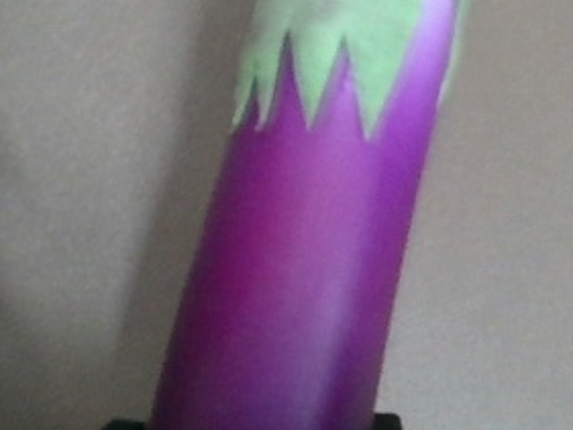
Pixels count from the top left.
- Compare the depth of the spot at pixel (490,100) and the spot at pixel (245,255). Which is farther?
- The spot at pixel (490,100).
- Find the depth of the spot at pixel (317,94). A rough figure will do.
- Approx. 125 millimetres.
- The spot at pixel (317,94) is how far from the spot at pixel (245,255)? A rough figure will do.
- Approx. 28 millimetres.
- How far away does the spot at pixel (490,78) sit from the point where this was shot? A rough figure will do.
- Approx. 172 millimetres.
- What's the range from the camera to the spot at pixel (94,253)? A rough figure will do.
- Approx. 148 millimetres.
- Estimate, in the real 3D scene, the distance from the spot at pixel (94,306) to the spot at pixel (490,100). A rough figure will do.
- Approx. 94 millimetres.
- quick q: the spot at pixel (76,225) under 90 millimetres from the cam?
- No.
